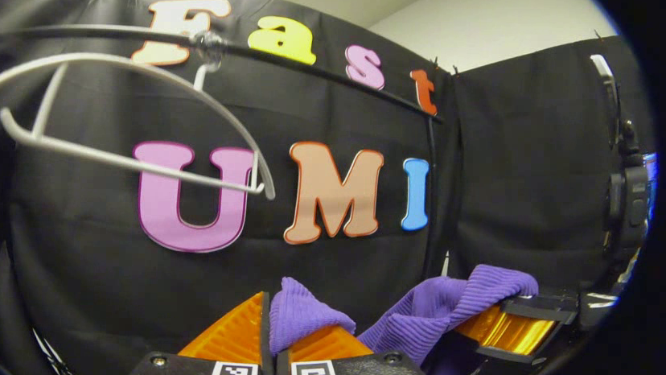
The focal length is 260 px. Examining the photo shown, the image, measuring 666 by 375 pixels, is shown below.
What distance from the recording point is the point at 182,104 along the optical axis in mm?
506

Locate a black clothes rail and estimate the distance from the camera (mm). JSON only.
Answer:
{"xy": [338, 76], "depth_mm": 315}

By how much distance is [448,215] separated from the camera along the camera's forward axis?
827mm

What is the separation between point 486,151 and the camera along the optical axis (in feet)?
2.773

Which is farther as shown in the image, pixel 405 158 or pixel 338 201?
pixel 405 158

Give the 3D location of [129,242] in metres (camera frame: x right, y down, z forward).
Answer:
(-0.439, 0.151, 0.428)

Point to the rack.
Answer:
(433, 186)

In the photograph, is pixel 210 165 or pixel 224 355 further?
pixel 210 165

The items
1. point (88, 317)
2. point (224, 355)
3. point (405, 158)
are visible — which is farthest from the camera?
point (405, 158)

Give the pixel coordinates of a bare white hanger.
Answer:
(113,121)

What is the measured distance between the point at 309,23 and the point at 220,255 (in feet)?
2.879

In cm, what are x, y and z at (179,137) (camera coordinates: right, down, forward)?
(-35.1, -13.3, 50.8)

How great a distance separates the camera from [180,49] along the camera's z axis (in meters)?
0.488

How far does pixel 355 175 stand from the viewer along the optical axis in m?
0.719

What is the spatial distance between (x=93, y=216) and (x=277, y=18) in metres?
0.851

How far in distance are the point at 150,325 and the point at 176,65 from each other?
29.59 inches

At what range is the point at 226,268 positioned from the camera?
55.7 centimetres

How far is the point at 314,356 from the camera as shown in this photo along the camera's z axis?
0.085 meters

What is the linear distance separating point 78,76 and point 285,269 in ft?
2.622

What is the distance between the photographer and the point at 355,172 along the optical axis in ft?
2.353
